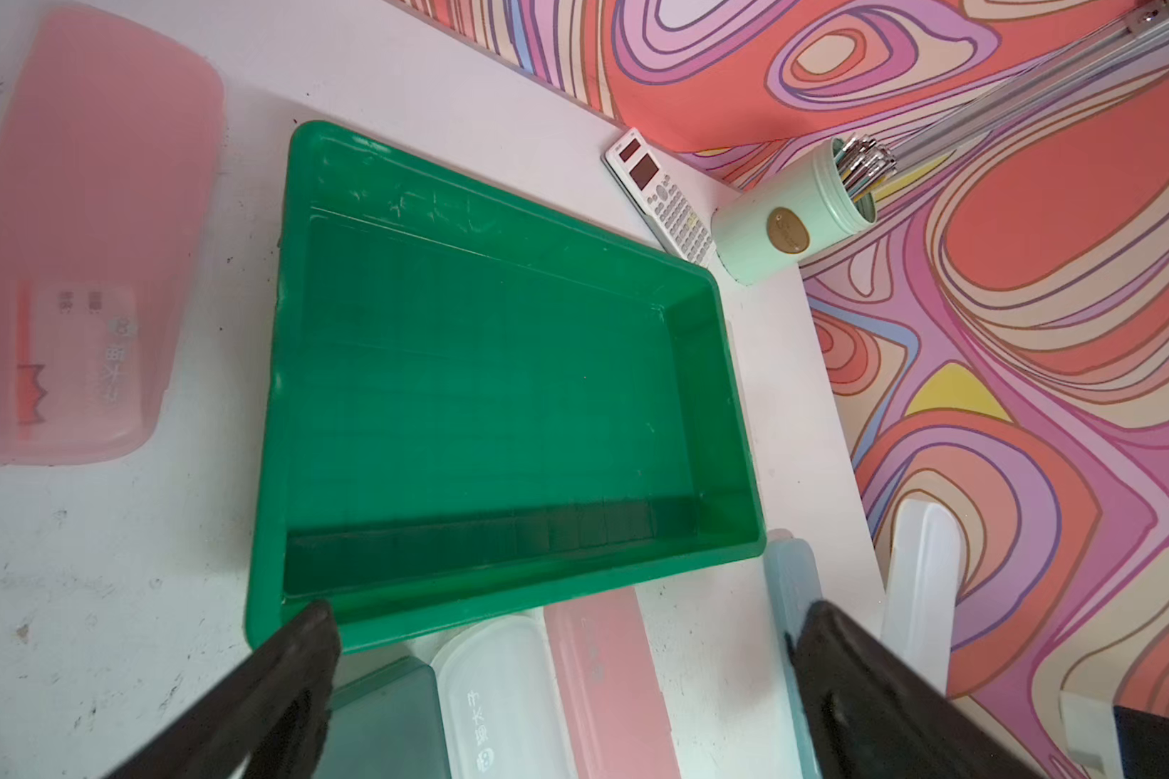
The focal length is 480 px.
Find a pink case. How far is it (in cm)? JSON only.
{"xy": [66, 236], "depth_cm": 21.7}
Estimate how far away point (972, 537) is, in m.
0.618
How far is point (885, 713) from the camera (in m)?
0.069
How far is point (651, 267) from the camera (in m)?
0.424
